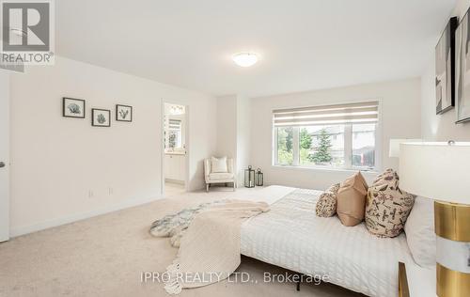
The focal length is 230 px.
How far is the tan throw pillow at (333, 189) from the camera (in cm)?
229.9
